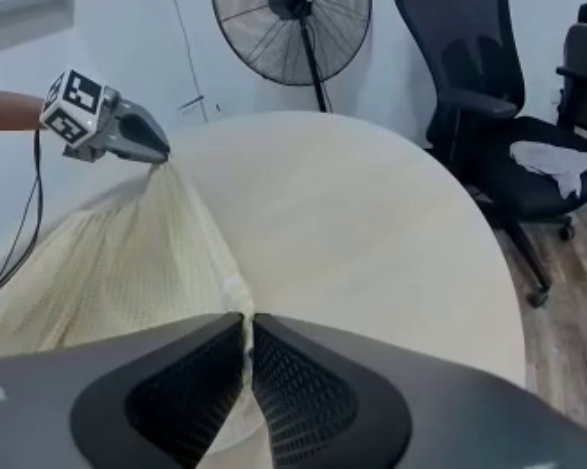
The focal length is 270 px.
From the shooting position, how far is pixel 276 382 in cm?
9.9

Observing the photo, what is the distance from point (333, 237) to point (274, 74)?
99.8cm

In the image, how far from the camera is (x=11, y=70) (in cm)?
59.9

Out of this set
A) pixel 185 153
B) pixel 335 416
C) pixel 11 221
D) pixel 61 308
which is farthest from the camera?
pixel 11 221

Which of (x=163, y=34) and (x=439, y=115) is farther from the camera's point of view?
(x=163, y=34)

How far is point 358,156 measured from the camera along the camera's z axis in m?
0.355

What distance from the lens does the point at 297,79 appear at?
108.8 cm

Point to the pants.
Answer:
(110, 274)

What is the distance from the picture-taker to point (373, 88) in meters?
1.364

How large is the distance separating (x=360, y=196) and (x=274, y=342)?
226 millimetres

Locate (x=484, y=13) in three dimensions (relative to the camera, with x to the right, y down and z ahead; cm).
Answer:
(75.5, -76.9, 70.8)

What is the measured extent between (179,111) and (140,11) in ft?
2.078

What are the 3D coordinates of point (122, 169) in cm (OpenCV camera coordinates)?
(-42.8, -15.3, 58.1)

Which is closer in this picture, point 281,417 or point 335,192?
point 281,417

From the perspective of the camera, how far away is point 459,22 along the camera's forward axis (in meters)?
0.720

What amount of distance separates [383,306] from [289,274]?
3.23 inches

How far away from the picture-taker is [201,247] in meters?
0.273

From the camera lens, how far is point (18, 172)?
29.05 inches
